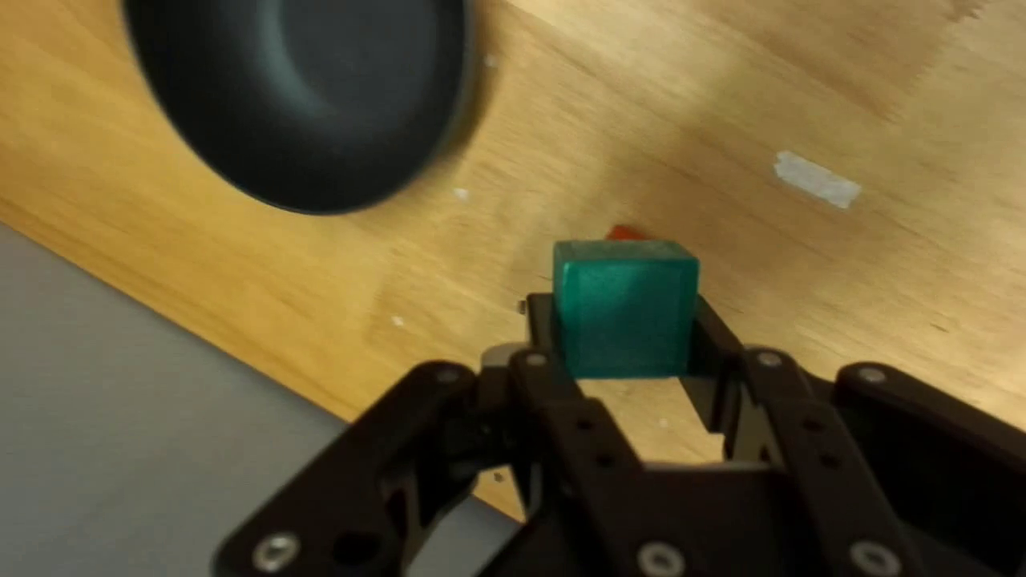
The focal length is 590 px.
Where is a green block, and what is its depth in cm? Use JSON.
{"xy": [628, 316], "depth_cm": 14.9}
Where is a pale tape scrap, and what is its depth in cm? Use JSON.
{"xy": [818, 180], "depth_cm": 28.3}
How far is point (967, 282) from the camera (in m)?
0.28
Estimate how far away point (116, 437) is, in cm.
34.4
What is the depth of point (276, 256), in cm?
37.8
